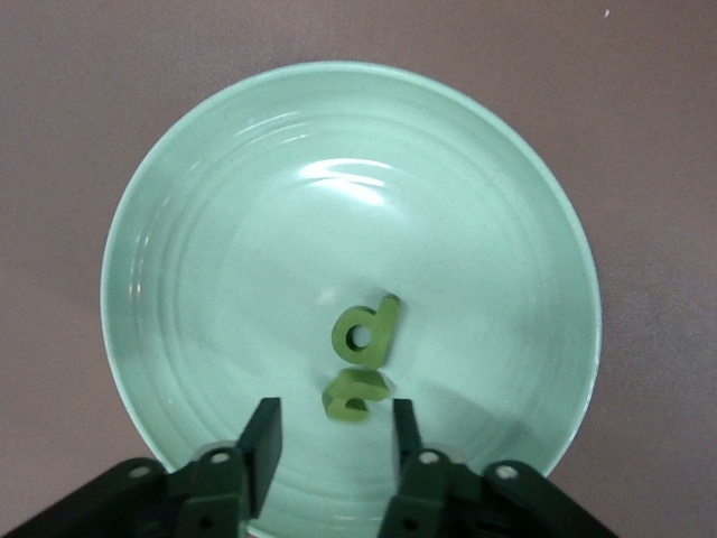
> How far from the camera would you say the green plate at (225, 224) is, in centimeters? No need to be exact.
It's 19 centimeters away.
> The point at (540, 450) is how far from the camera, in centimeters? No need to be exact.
17 centimeters.
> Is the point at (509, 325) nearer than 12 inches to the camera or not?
yes
